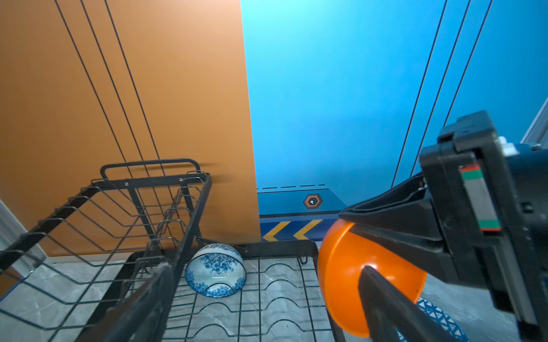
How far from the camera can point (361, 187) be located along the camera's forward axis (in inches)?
18.54

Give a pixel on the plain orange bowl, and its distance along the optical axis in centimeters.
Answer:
(338, 267), 19.6 centimeters

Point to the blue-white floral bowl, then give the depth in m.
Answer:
(216, 270), 0.418 m

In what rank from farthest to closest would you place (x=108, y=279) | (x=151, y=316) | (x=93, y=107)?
(x=108, y=279) > (x=93, y=107) > (x=151, y=316)

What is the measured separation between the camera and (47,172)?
1.318 feet

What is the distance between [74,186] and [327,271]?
0.56m

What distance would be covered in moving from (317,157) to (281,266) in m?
0.24

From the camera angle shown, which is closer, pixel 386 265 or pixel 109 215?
pixel 386 265

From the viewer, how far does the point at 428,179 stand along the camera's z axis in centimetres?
10.0

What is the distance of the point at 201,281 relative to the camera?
15.61 inches

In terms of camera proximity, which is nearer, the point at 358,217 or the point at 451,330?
the point at 358,217

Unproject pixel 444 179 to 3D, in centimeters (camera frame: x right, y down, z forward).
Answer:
(8.1, 0.4, 9.5)

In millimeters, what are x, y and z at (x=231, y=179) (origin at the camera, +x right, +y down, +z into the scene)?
(-98, 18, 438)

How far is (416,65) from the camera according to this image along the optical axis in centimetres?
35.0

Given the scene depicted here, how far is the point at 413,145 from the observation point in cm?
42.5

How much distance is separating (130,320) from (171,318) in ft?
1.29

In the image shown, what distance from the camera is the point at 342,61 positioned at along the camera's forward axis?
0.34m

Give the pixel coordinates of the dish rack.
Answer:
[193,213]

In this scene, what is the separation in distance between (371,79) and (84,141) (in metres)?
0.57

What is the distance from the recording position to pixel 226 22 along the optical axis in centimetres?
30.0

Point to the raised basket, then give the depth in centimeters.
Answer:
(153,179), 33.1 centimeters
